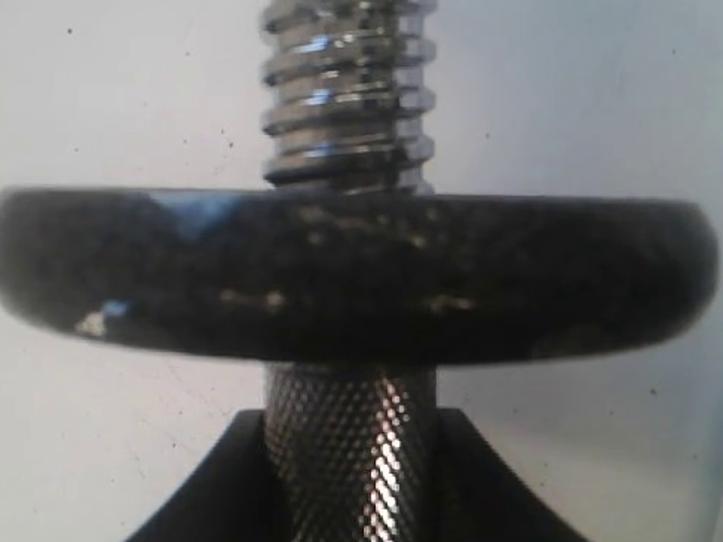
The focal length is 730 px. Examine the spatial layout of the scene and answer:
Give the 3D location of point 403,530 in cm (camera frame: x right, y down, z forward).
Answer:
(0.5, 3.2, 9.1)

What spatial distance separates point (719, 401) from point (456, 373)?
0.174ft

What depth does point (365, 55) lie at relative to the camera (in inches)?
3.45

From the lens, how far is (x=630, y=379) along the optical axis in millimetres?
156

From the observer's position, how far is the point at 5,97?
221 mm

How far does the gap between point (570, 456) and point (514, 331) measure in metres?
0.105

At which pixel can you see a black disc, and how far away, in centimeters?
(355, 271), 6.3 centimeters

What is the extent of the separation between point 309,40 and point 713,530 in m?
0.124

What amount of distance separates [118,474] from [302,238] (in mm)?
160

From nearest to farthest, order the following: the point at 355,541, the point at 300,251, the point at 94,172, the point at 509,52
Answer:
the point at 300,251
the point at 355,541
the point at 509,52
the point at 94,172

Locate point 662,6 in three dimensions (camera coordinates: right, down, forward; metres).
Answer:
(0.062, -0.055, 0.154)

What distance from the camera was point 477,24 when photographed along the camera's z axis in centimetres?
17.1

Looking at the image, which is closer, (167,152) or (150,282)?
(150,282)

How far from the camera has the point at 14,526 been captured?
0.213m

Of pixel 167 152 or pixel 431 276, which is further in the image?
pixel 167 152

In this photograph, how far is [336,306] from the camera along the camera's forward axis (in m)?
0.063

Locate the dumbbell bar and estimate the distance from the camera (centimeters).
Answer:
[349, 63], 8.8 centimeters

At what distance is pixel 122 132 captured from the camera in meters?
0.203

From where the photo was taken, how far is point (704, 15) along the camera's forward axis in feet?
0.493
